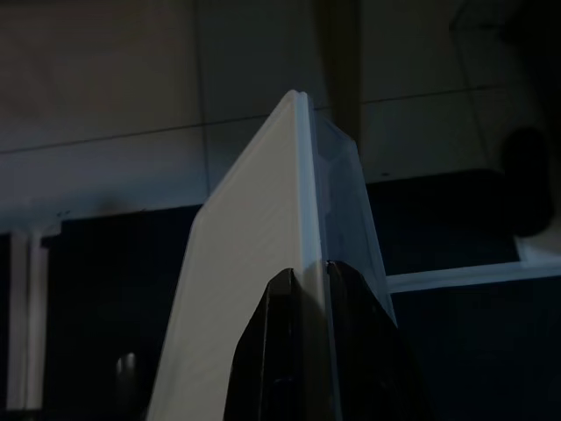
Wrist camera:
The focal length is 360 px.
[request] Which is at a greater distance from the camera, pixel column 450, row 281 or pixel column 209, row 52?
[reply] pixel column 209, row 52
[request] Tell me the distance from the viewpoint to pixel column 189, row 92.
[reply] 78.6 centimetres
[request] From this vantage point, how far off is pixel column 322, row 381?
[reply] 8.3 centimetres
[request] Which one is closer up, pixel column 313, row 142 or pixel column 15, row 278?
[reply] pixel column 313, row 142
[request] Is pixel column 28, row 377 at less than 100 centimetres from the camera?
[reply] yes
